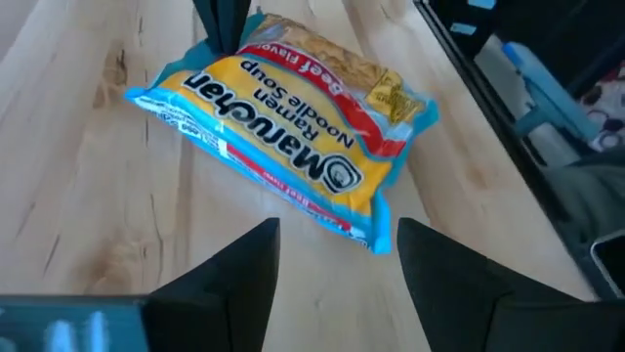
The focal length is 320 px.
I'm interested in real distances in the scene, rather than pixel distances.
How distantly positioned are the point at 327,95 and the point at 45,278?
5.60 inches

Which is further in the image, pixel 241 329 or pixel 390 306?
pixel 390 306

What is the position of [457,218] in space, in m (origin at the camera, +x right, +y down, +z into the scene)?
(0.083, 0.023, 0.184)

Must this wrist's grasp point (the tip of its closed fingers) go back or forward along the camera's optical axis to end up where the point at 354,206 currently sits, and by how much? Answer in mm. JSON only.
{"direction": "forward", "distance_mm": 30}

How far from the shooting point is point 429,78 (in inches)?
10.43

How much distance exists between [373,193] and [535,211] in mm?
134

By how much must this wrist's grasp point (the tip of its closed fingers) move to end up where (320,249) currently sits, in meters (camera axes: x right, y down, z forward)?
(-0.007, 0.014, 0.039)

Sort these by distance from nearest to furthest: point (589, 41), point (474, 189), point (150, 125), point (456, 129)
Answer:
point (150, 125) < point (474, 189) < point (456, 129) < point (589, 41)

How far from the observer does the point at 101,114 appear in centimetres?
15.7

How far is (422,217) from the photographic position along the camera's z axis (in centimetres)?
17.6

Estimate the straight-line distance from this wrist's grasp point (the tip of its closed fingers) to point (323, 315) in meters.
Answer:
0.044

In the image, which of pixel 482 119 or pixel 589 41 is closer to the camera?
pixel 482 119

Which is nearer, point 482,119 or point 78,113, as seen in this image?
point 78,113

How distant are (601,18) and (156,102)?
6.791 ft

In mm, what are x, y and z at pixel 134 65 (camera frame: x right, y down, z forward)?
(-105, -66, 182)

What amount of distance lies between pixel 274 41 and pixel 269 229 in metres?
0.126

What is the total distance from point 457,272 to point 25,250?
14.6 cm

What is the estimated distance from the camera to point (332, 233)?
15.5 cm

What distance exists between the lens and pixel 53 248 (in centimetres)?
11.8

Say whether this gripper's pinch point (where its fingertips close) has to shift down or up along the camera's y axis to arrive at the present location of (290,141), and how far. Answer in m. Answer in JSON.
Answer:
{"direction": "up", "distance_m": 0.036}

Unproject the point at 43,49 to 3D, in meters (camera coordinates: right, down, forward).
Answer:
(-0.148, -0.071, 0.171)

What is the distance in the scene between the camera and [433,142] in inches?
8.58

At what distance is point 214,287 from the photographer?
0.060 meters

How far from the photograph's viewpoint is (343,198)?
14.1 centimetres

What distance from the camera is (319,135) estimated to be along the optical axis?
15.4cm

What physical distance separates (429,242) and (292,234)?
3.00 inches

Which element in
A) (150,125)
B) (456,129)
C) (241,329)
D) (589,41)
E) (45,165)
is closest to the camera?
(241,329)
